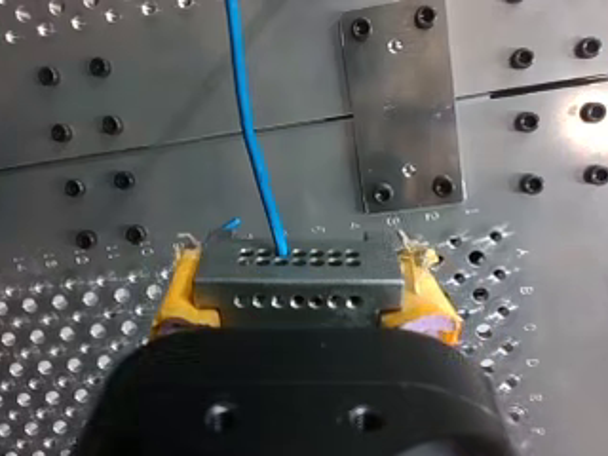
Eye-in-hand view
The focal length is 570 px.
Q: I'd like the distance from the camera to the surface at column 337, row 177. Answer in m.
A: 0.302 meters.
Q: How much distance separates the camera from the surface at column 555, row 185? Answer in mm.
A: 287 millimeters.
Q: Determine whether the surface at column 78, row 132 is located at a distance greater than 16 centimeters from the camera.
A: Yes.
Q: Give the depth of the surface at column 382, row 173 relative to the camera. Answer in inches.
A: 11.6 inches.
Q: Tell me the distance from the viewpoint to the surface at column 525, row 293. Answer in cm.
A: 29.9 centimeters.
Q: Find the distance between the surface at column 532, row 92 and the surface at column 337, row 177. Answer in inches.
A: 4.1 inches.
